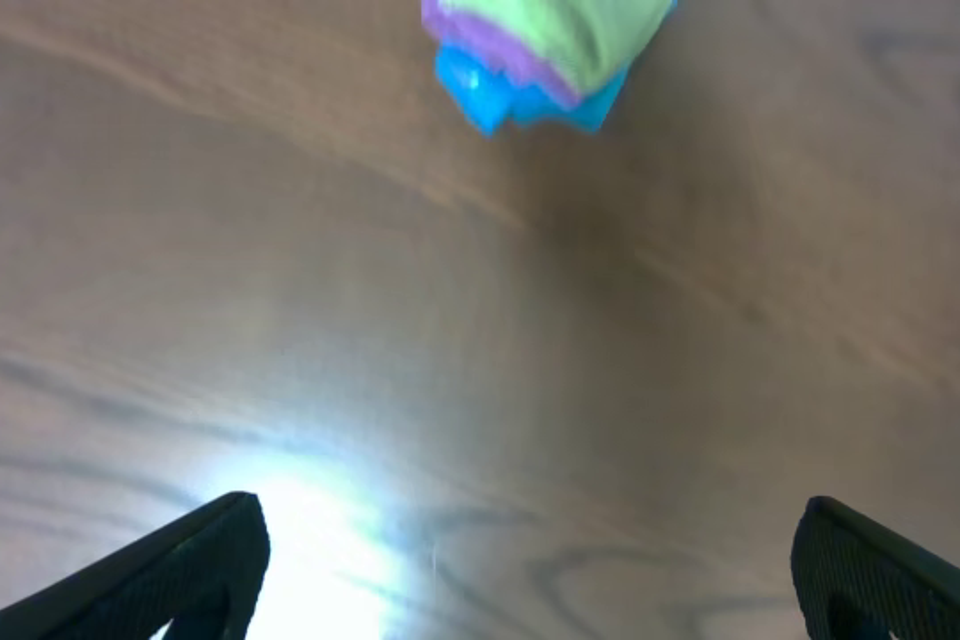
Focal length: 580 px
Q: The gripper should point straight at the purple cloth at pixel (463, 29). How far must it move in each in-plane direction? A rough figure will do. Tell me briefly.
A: 3 cm left and 8 cm up.
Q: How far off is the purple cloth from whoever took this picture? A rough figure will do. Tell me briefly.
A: Roughly 33 cm from the viewpoint.
